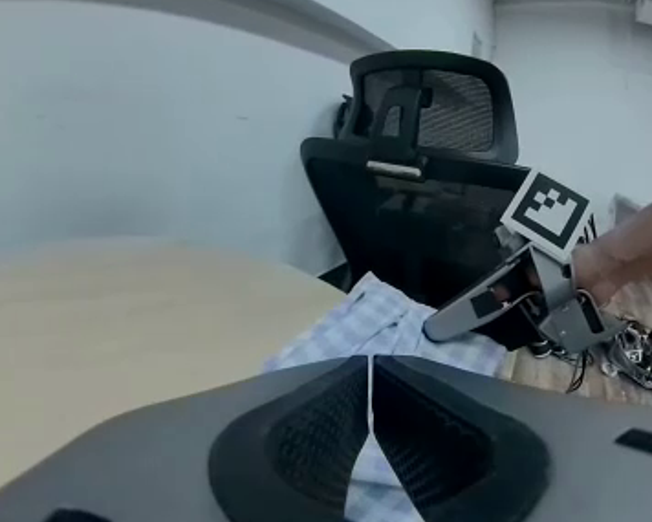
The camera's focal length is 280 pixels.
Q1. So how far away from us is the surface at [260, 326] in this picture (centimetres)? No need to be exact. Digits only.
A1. 33

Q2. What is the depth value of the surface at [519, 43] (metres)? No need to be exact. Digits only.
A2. 2.29

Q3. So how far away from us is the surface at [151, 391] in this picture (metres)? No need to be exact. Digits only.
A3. 0.23

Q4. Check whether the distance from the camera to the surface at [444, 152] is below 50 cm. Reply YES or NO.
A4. YES

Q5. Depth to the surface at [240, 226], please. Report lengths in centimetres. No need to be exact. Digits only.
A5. 118

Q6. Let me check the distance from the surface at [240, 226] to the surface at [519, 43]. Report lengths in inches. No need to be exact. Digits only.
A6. 153

